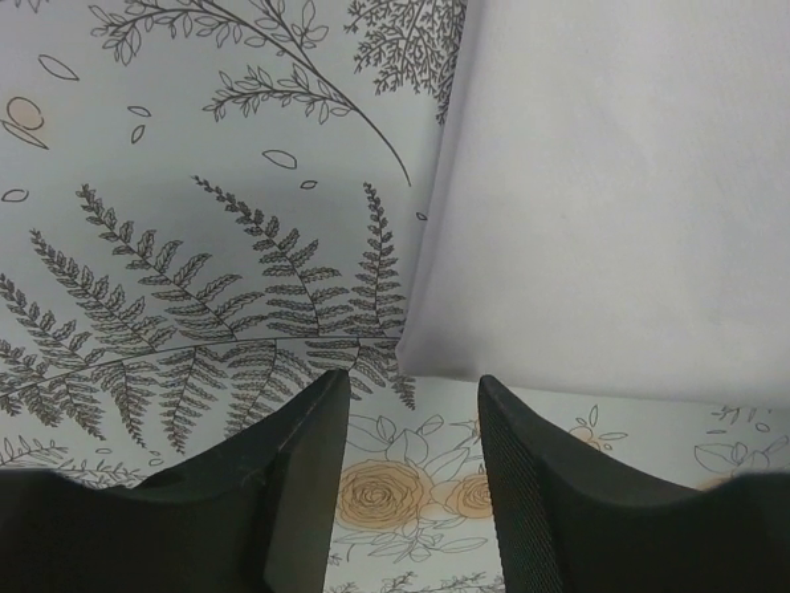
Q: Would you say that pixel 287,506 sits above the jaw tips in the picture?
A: no
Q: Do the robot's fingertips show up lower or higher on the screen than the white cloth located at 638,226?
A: lower
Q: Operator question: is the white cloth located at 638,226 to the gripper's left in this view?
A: no
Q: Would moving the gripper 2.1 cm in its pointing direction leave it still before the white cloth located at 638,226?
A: yes
